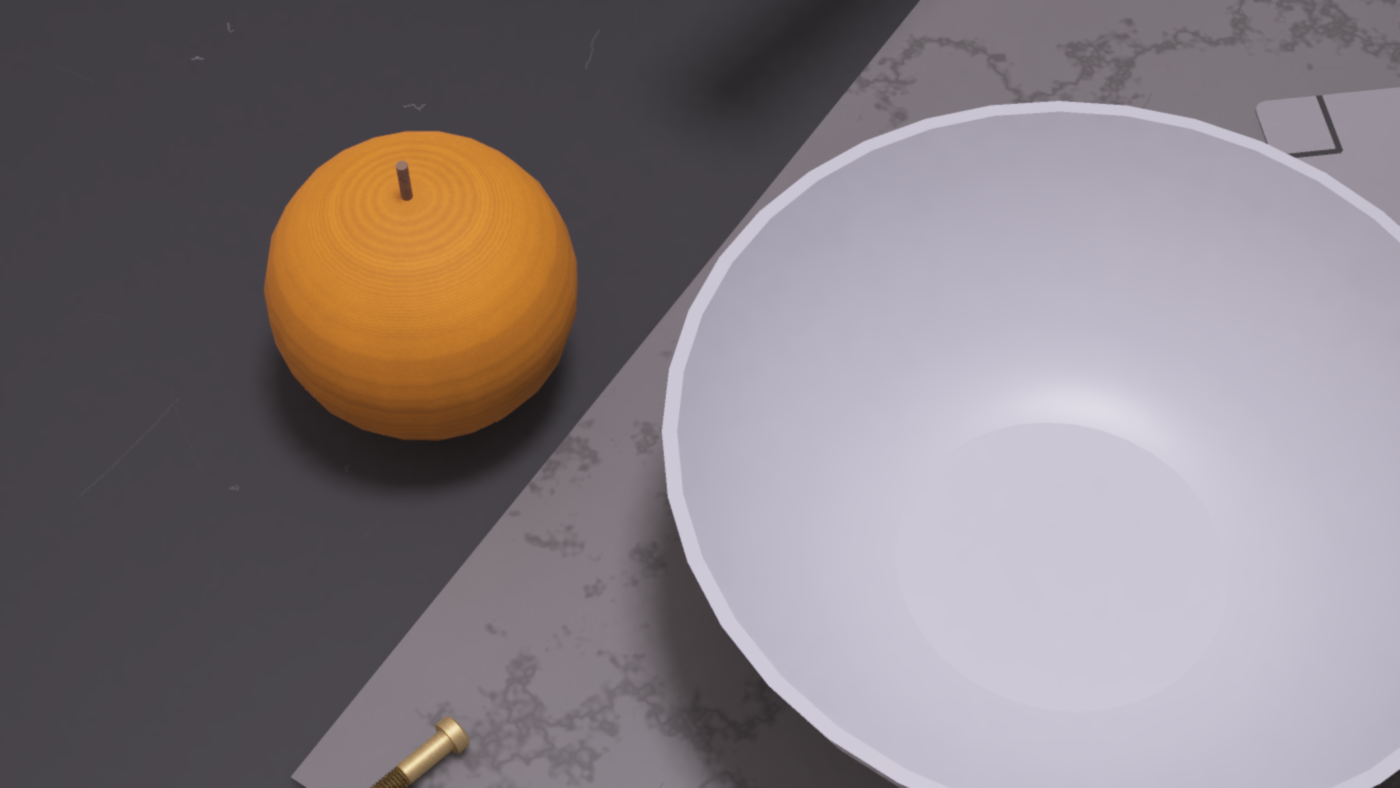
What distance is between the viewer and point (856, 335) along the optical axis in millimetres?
490

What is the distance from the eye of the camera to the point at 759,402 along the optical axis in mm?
471

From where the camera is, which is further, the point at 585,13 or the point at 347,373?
the point at 585,13

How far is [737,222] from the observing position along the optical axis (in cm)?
53.7

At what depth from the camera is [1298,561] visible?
473mm

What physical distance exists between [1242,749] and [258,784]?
0.201m

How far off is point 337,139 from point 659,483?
0.429ft

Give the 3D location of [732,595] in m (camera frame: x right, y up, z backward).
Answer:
(0.006, -0.039, -0.429)

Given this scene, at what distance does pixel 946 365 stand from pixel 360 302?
0.441ft

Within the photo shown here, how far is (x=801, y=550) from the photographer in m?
0.468

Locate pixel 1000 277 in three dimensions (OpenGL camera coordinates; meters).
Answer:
(0.068, 0.026, -0.499)

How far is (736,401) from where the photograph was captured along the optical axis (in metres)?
0.464

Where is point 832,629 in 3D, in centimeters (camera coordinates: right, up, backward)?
(2.8, -4.9, -46.0)

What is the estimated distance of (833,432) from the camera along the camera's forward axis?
486 millimetres

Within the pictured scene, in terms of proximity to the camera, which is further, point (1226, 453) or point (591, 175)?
point (591, 175)

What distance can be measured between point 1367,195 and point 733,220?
0.156m

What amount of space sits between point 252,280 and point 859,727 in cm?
19.3

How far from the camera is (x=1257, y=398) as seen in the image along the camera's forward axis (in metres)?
0.489

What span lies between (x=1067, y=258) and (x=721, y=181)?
0.306 ft

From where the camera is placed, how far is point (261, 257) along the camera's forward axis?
531 millimetres
